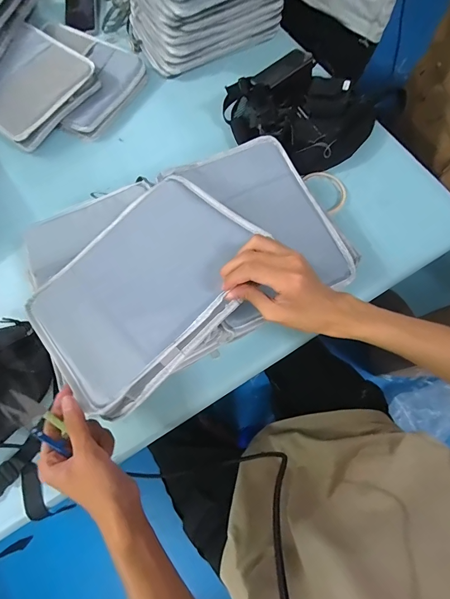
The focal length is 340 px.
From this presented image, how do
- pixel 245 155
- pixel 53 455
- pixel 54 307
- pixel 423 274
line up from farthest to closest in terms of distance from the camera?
pixel 423 274, pixel 245 155, pixel 54 307, pixel 53 455

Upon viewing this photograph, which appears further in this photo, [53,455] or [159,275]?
[159,275]

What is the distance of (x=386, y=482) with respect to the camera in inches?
19.02

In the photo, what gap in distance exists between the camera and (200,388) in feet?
1.773

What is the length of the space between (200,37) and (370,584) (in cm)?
93.6

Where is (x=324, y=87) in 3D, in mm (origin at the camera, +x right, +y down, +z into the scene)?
(197, -422, 686)

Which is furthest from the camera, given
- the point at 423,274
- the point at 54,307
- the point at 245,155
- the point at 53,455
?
the point at 423,274

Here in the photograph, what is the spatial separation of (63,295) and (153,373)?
0.572 ft

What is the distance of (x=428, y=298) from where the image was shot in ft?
2.438

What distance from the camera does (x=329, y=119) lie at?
26.02 inches

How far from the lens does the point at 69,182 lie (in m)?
0.692

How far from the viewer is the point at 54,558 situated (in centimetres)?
112.7

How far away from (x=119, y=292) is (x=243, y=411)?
0.876m

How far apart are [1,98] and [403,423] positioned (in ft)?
4.567

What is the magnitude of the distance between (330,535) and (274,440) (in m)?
0.182

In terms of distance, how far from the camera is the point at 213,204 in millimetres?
471

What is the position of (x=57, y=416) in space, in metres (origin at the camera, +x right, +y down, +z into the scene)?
(-0.186, 0.130, 0.382)

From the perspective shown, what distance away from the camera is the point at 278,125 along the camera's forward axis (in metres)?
0.637

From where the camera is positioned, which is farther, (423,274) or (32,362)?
(423,274)

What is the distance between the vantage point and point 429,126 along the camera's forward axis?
1091 millimetres

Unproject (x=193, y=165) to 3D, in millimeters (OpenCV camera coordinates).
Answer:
(-52, -219, 564)

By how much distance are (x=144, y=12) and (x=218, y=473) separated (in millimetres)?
935

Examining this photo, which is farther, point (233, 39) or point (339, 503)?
point (233, 39)
